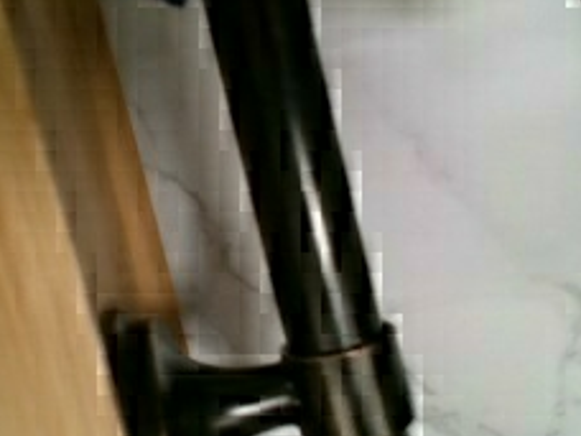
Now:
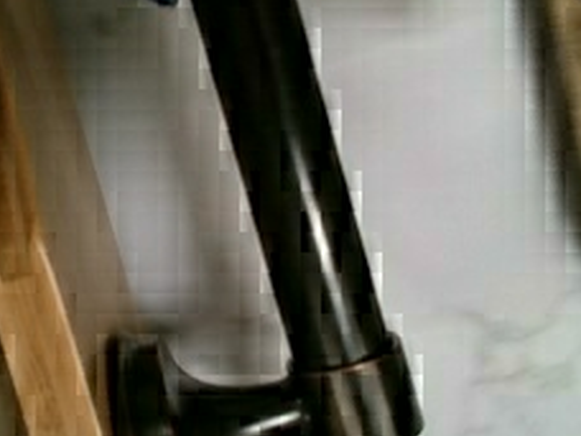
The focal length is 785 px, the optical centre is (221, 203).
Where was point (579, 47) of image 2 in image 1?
out of view
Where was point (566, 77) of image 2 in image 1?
out of view
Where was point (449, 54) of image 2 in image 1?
[552, 28]
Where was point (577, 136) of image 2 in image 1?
out of view
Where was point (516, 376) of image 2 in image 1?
out of view
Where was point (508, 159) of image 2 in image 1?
out of view
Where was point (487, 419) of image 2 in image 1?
out of view
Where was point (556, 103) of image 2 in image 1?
out of view
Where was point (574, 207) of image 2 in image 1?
out of view
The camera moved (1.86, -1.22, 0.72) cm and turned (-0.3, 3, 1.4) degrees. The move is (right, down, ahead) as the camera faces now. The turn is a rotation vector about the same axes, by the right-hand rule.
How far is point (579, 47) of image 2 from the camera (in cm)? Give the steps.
Match in image 1: out of view, so can't triangulate
Estimated depth ≈ 23.5 cm
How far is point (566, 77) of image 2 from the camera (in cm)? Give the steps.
Match in image 1: out of view, so can't triangulate
Estimated depth ≈ 23.6 cm
